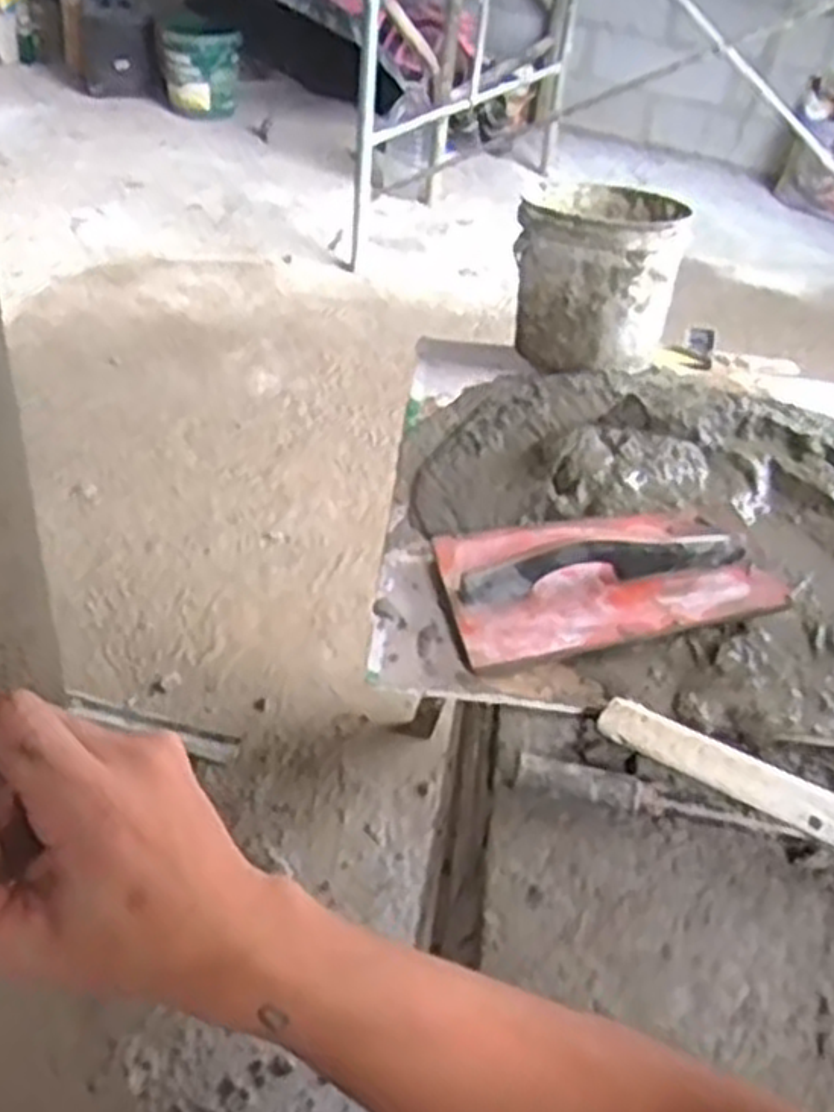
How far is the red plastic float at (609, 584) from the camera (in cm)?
95.8
